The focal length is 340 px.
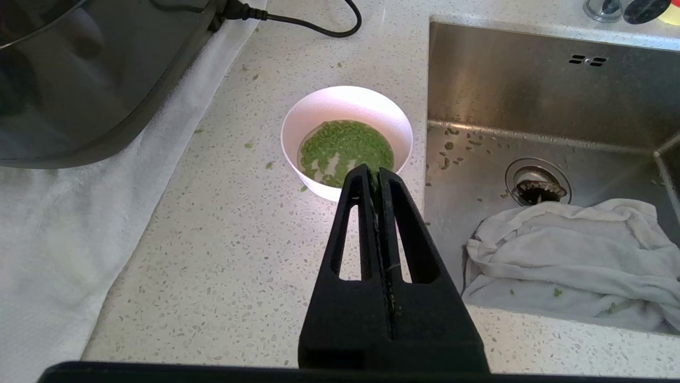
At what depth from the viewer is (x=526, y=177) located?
1.995 ft

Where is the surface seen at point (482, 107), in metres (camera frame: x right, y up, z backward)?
(0.246, 0.150, -0.599)

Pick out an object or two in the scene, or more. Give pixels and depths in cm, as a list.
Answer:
- drain (537, 183): 60.3 cm
- speckled pale stone table (223, 239): 31.1 cm
- white cloth (53, 223): 30.5 cm

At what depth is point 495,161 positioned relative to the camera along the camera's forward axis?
2.033ft

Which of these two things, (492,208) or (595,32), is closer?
(595,32)

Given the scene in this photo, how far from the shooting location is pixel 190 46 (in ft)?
1.139

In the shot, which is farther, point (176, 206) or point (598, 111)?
point (598, 111)

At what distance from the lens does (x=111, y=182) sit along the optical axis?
1.079ft

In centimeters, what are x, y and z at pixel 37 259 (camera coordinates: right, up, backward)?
(-26.4, -5.8, -29.0)

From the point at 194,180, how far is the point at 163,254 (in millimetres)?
79

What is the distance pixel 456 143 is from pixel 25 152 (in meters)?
0.590

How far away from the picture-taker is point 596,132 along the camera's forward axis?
0.621 metres

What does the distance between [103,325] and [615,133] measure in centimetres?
80.7

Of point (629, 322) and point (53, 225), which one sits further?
point (629, 322)

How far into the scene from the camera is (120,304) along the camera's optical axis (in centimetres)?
28.2

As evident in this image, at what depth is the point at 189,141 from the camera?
363mm

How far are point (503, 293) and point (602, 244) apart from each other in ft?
0.655

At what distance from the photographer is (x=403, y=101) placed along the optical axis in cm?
39.8
